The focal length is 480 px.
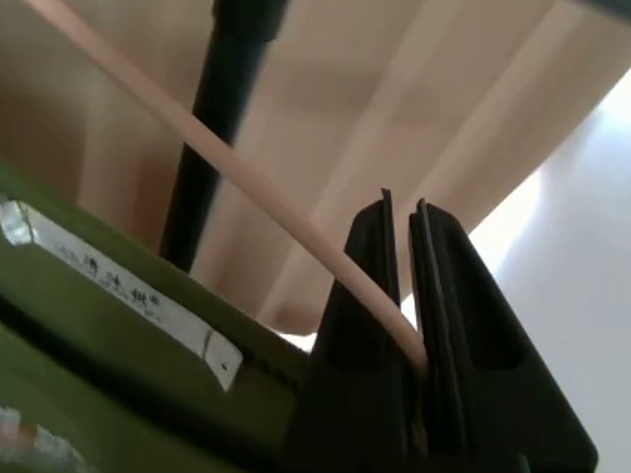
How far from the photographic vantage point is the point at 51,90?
0.591m

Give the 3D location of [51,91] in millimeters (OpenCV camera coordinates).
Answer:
(-303, -167, 593)

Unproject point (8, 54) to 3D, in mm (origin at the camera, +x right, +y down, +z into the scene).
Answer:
(-319, -190, 540)

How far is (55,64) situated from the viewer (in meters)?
0.566

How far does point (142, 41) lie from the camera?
1.897 feet

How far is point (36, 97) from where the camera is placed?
1.952ft

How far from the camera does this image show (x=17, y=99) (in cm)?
58.9

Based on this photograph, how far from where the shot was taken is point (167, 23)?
0.573 metres

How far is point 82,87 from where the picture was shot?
0.599m

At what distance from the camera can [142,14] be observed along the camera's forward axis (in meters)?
0.559

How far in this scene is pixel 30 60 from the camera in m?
0.553
